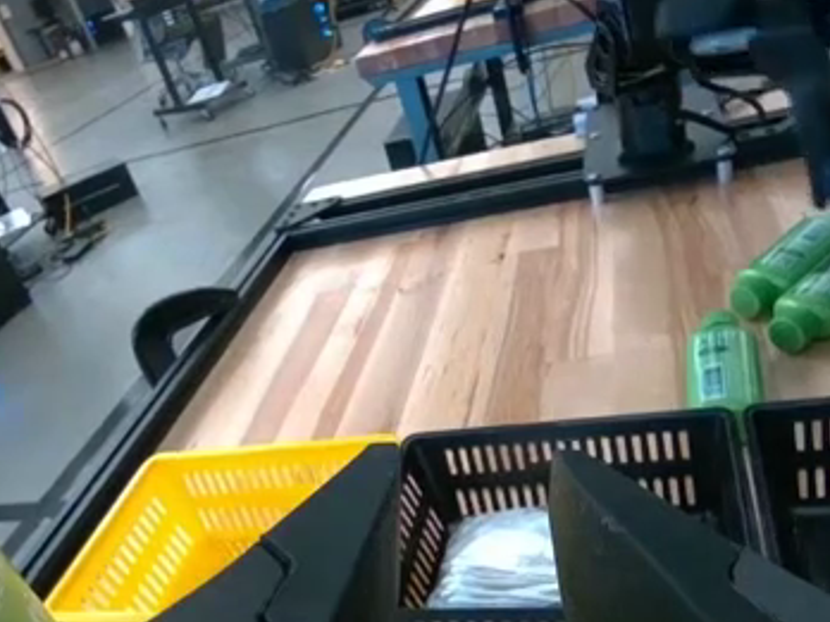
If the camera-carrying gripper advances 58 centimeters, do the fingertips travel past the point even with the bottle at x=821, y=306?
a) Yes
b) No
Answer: a) Yes
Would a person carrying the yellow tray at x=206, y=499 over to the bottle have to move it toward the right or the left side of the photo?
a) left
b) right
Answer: b) right
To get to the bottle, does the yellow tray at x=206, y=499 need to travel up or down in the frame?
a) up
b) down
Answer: a) up
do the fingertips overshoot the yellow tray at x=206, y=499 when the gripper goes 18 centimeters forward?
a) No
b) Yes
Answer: a) No
